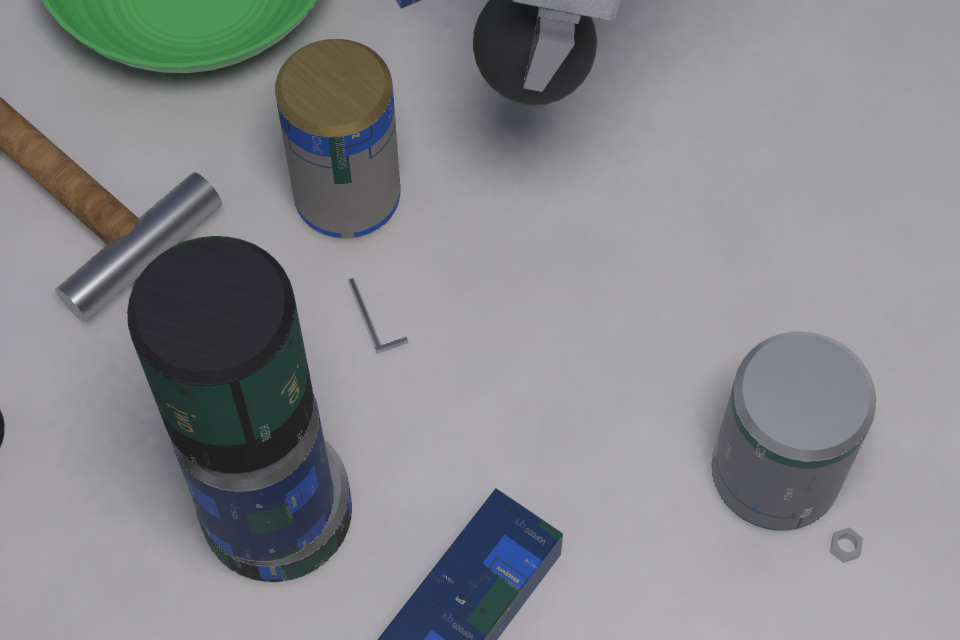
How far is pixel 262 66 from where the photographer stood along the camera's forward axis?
1.16 metres

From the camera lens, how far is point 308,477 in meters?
0.91

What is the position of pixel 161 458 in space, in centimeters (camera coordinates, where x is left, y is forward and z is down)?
(18.3, 103.8, 8.0)

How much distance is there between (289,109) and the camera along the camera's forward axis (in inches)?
39.46

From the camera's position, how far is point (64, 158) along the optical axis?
1.10 metres

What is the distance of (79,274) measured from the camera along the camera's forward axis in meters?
1.06

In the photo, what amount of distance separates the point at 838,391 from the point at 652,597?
0.16 m

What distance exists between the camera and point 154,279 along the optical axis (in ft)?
2.63

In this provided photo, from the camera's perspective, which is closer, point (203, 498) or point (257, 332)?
point (257, 332)

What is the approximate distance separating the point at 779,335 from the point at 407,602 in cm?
24.3

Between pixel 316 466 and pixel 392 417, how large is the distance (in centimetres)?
14.4

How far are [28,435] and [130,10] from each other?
30.1 centimetres

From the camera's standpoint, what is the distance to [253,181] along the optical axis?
3.685ft

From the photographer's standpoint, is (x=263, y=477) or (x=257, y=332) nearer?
(x=257, y=332)

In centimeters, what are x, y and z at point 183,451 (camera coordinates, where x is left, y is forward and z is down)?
(14.3, 87.1, 6.3)

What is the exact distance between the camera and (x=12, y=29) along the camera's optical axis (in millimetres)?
1176

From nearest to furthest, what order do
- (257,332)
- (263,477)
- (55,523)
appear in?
(257,332) → (263,477) → (55,523)
